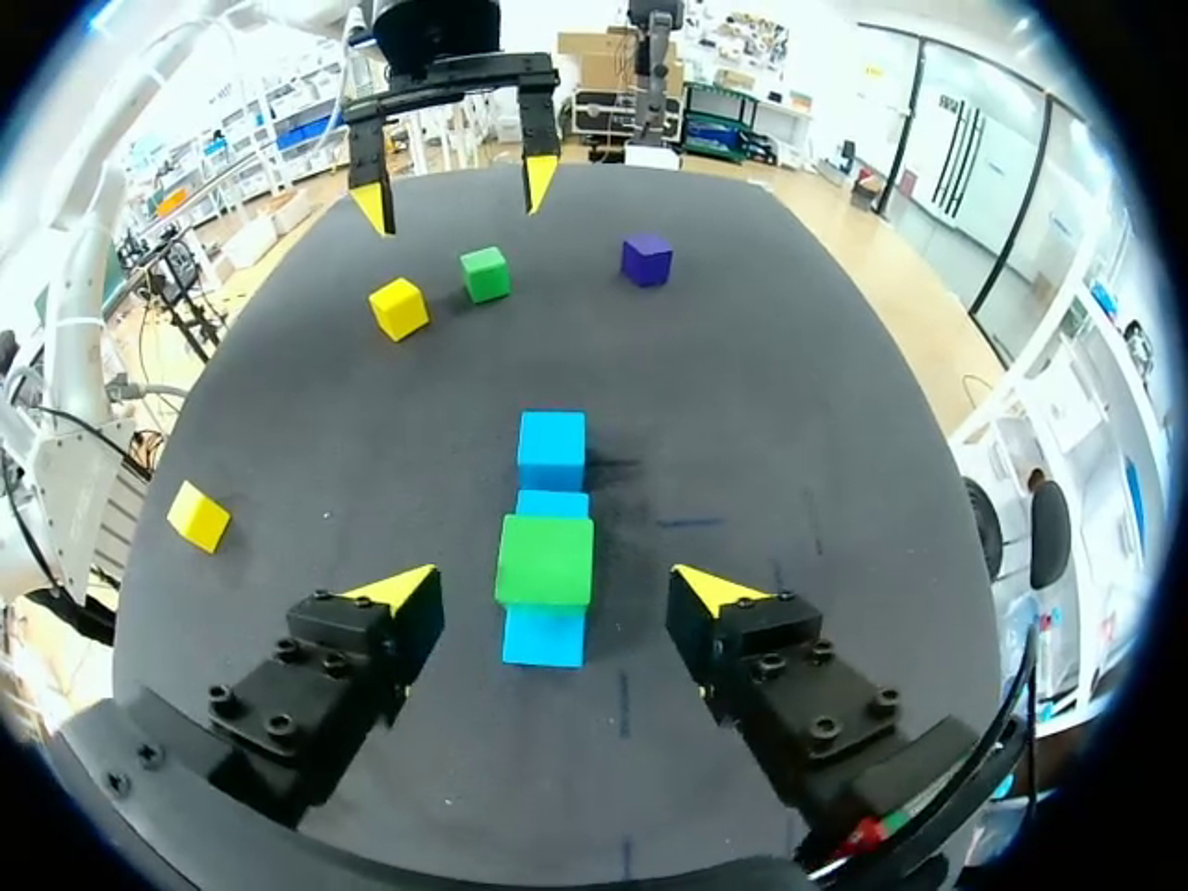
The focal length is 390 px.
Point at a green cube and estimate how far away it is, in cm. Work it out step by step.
Location: (546, 552)
Edge pixels: (497, 559), (592, 564)
Size in pixels = √((592 - 497)² + (564 - 559)²) = 95 px
Actual size ≈ 3.0 cm
Depth = focal length × actual size / size in pixels = 390 × 3.0 / 95 = 12.3 cm
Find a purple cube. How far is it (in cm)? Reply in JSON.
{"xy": [645, 251], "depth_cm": 27.7}
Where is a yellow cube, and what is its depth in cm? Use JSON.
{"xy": [398, 305], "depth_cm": 24.6}
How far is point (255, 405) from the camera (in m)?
0.23
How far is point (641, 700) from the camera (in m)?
0.14
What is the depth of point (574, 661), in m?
0.13
